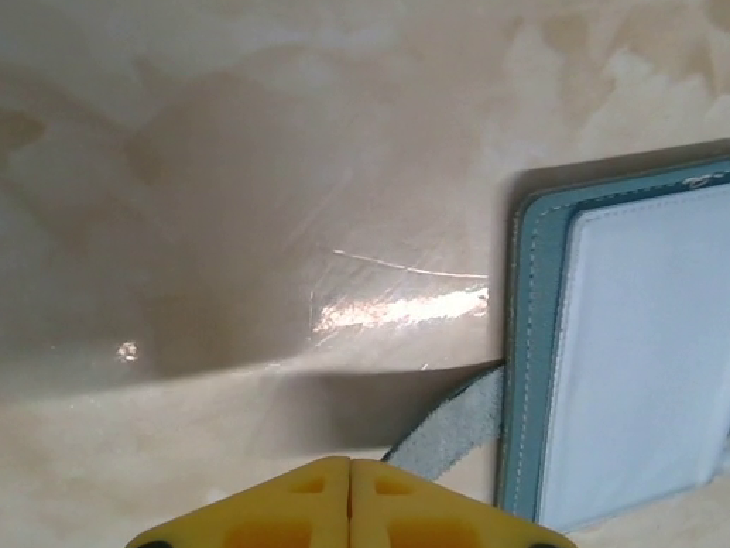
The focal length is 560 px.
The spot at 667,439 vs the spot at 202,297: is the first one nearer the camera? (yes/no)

No.

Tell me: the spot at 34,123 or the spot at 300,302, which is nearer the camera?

spot at 34,123

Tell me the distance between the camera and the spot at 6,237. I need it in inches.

3.4

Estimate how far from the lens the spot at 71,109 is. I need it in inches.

3.2

